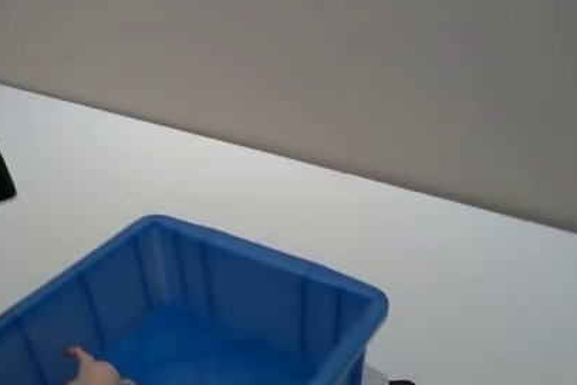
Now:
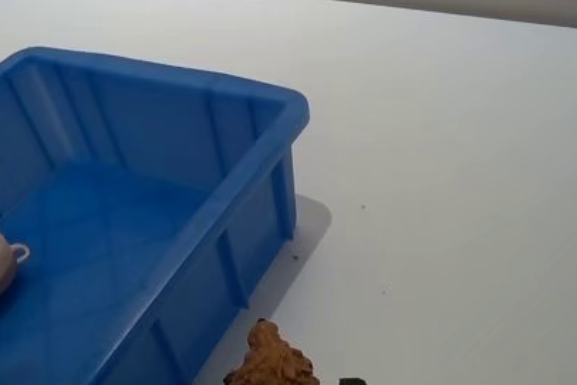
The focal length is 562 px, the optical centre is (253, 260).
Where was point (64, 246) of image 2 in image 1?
[160, 383]
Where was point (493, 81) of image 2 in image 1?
[527, 280]
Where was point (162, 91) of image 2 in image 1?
[265, 269]
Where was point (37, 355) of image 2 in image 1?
out of view
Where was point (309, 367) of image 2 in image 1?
out of view
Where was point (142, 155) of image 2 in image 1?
[232, 311]
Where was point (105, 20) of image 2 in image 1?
[193, 175]
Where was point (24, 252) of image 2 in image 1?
out of view
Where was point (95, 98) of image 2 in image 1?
[203, 262]
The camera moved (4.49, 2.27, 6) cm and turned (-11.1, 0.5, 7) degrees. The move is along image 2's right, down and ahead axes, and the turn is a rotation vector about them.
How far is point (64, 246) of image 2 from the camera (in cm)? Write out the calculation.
Match in image 1: (160, 383)
Lens distortion: small
Without the rotation = (160, 383) rotated by (11.1, -0.5, -7) degrees = (166, 283)
Shift in x = 166 - 64 = 102 px
Pixels from centre = 166 - 253 = -87 px
Depth = (focal length * move right - pixels from centre * move ahead) / shift = (562 * 4.49 - (-87) * 6) / 102 = (2523.38 - (-522)) / 102 = 3045.38 / 102 = 29.9 cm
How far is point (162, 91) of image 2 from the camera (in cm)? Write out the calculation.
Match in image 1: (265, 269)
Lens distortion: small
Without the rotation = (265, 269) rotated by (11.1, -0.5, -7) degrees = (255, 158)
Shift in x = 255 - 162 = 93 px
Pixels from centre = 255 - 253 = 2 px
Depth = (focal length * move right - pixels from centre * move ahead) / shift = (562 * 4.49 - 2 * 6) / 93 = (2523.38 - 12) / 93 = 2511.38 / 93 = 27.0 cm
